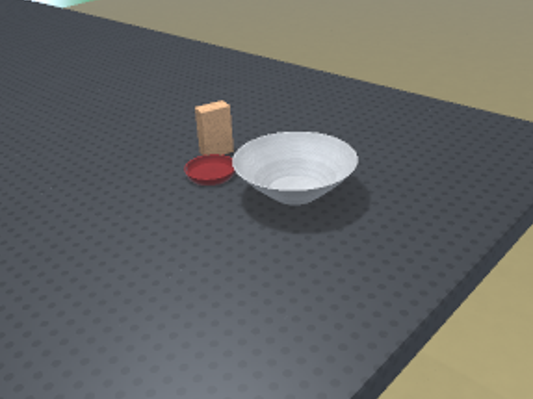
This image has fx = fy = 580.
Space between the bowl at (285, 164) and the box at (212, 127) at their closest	0.06 meters
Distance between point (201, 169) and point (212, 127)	0.05 meters
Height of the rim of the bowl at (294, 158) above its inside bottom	0.04 meters
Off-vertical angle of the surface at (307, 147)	42 deg
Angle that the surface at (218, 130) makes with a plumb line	0 deg
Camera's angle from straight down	58 deg
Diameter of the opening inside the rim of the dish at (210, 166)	0.06 meters
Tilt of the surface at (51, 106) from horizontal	0 deg
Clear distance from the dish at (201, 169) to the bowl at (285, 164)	0.03 meters
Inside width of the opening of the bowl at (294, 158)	0.13 meters
